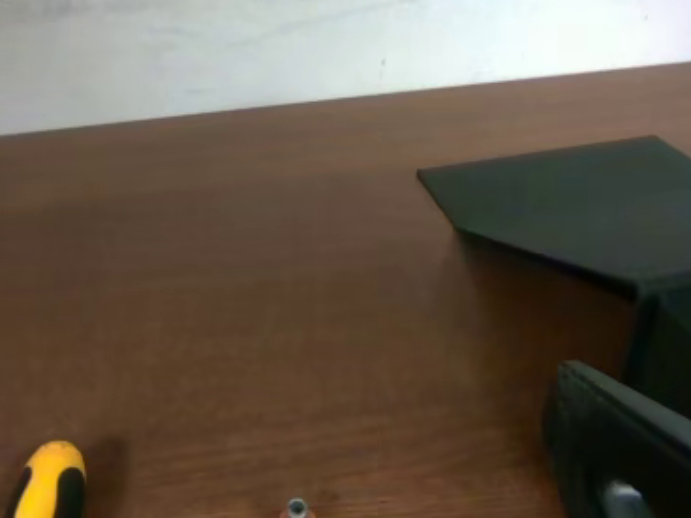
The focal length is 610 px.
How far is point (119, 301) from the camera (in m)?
0.384
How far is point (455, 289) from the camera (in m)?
0.366
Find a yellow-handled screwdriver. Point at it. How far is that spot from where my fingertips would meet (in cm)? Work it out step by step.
Where the fingertips would meet: pixel (253, 397), depth ≈ 9.5 cm
Yellow-handled screwdriver: pixel (59, 464), depth ≈ 25.0 cm
Forward = object depth − fingertip depth = 25.0 − 9.5 = 15.5 cm
Right of the fingertips ≈ -8.2 cm
Down from the fingertips ≈ 8.3 cm
Distance = √(forward² + right² + down²) = √(15.5² + (-8.2)² + 8.3²) = 19.4 cm
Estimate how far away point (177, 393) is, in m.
0.315
